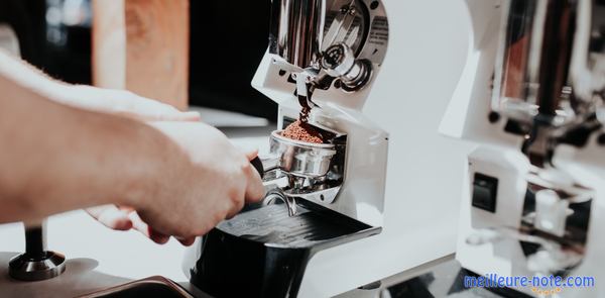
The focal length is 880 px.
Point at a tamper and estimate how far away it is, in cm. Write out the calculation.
Location: (36, 258)
Edges: (33, 280), (43, 221)
Span in pixels = sqrt((43 - 33)^2 + (280 - 221)^2) = 60 px
Physical span ≈ 6.1 cm
Depth = focal length * physical span / span in pixels = 880 * 6.1 / 60 = 89.5 cm
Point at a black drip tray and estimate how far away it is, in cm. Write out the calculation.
Location: (289, 226)
Edges: (217, 226), (370, 226)
Span in pixels = 370 - 217 = 153 px
Physical span ≈ 15.4 cm
Depth = focal length * physical span / span in pixels = 880 * 15.4 / 153 = 88.6 cm
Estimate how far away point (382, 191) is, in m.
0.86
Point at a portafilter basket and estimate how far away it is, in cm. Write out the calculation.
Location: (297, 157)
Edges: (260, 157), (331, 160)
Span in pixels = sqrt((331 - 260)^2 + (160 - 157)^2) = 71 px
Physical span ≈ 6.9 cm
Depth = focal length * physical span / span in pixels = 880 * 6.9 / 71 = 85.5 cm
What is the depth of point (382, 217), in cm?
86.0
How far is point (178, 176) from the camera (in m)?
0.71
